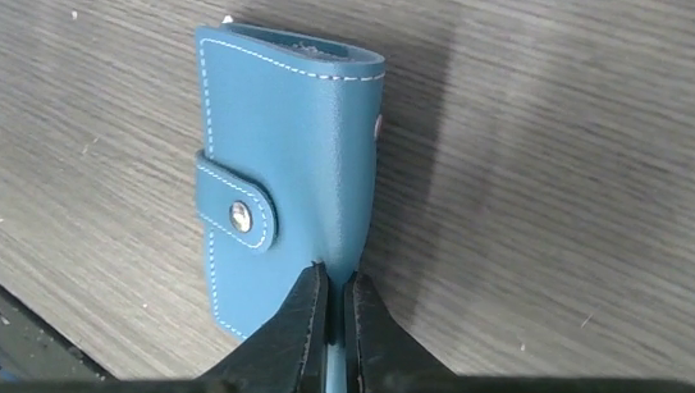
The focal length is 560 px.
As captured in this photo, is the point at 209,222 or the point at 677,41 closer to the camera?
the point at 677,41

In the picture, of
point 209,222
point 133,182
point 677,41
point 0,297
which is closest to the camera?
point 677,41

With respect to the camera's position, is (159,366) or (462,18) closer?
(462,18)

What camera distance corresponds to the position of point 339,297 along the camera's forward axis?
11.7cm

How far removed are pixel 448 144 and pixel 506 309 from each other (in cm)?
4.9

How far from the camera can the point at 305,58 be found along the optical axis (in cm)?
12.5

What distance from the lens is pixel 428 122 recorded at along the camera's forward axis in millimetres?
153

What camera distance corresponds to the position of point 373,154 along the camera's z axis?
5.09 inches

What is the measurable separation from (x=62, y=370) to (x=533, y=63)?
30.1 centimetres

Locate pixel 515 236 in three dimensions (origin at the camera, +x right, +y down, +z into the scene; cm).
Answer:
(4.5, 1.1, 14.8)

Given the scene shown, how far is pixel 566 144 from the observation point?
0.443 feet

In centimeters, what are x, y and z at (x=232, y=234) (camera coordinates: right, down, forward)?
(-3.5, 1.2, 16.7)

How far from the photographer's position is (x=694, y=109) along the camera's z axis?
11.9cm

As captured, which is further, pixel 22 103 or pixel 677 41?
pixel 22 103

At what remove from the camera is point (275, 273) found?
0.159 meters

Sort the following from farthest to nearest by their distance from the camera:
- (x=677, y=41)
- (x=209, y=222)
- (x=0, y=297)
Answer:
(x=0, y=297), (x=209, y=222), (x=677, y=41)

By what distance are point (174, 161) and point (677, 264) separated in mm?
168

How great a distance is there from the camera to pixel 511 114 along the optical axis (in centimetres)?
14.0

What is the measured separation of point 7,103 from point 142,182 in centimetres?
9.6

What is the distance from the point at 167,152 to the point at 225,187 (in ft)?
0.204

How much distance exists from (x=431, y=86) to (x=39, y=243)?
0.233 m

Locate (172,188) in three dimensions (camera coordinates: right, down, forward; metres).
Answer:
(-0.069, -0.003, 0.217)

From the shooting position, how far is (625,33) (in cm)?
12.3
